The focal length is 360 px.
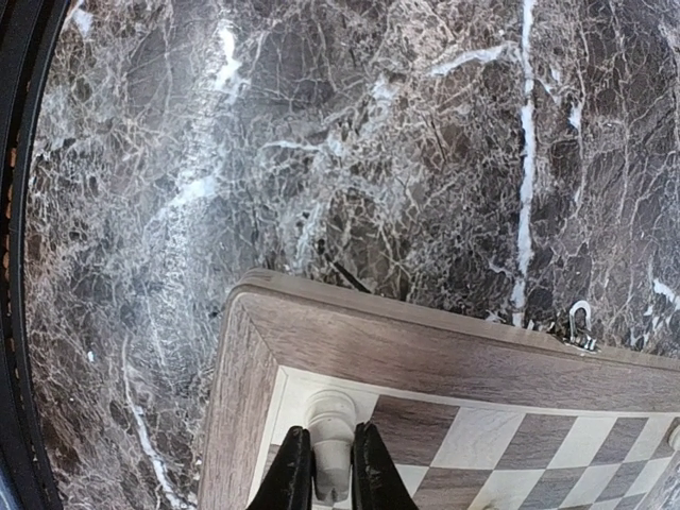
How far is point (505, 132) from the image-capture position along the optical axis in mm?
119

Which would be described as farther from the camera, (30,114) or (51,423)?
(51,423)

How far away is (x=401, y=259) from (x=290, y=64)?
0.260 feet

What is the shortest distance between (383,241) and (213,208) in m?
0.061

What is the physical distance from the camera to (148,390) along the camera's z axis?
0.138 m

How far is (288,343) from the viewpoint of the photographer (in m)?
0.108

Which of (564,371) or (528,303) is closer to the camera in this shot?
(564,371)

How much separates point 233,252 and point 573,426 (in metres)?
0.157

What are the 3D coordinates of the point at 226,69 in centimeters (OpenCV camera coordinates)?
(-3.6, -6.5, 11.3)

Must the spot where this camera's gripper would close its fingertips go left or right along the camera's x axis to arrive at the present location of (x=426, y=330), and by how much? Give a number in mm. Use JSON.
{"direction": "right", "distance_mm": 30}

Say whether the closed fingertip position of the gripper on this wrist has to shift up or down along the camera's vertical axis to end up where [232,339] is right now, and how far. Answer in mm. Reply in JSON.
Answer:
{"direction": "up", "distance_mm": 26}

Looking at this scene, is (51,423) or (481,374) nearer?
(481,374)

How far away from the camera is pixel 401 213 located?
0.410 ft

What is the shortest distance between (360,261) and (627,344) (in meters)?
0.150

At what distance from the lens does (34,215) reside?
0.121 m

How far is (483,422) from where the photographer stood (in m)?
0.117

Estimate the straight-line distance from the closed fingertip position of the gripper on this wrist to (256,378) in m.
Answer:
0.032

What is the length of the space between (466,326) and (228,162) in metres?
0.100

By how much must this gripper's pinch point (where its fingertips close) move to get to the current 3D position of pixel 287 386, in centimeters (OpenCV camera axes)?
(-1.4, -1.0, 1.7)

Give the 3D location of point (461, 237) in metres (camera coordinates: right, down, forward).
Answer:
(0.048, -0.007, 0.127)

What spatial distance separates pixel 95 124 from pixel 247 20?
0.229ft

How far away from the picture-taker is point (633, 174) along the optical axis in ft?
0.403

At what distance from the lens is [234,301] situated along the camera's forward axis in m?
0.105

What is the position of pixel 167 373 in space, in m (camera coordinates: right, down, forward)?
(-0.068, 0.049, 0.136)

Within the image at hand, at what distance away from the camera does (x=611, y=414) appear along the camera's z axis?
0.121 m
